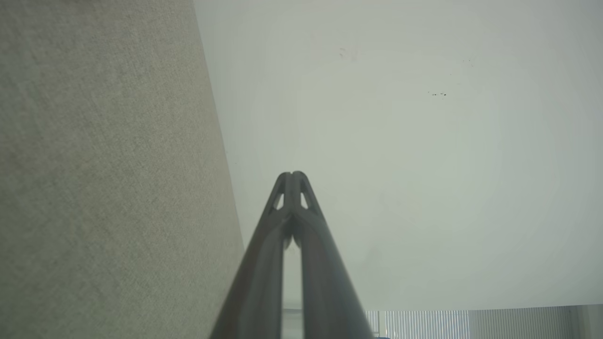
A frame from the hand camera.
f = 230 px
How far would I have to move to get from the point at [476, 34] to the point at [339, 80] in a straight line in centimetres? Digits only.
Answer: 31
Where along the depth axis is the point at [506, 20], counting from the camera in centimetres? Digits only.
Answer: 47
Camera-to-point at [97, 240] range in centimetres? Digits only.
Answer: 15
